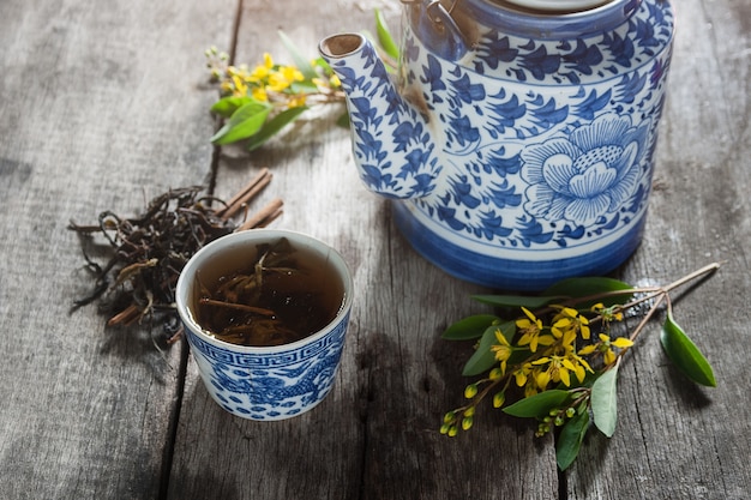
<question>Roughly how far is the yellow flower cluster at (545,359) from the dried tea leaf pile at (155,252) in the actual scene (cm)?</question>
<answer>about 17.9 centimetres</answer>
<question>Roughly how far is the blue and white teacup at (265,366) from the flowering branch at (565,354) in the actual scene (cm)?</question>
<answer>about 12.4 centimetres</answer>
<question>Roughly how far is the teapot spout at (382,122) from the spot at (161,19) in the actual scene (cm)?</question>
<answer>about 23.3 centimetres</answer>
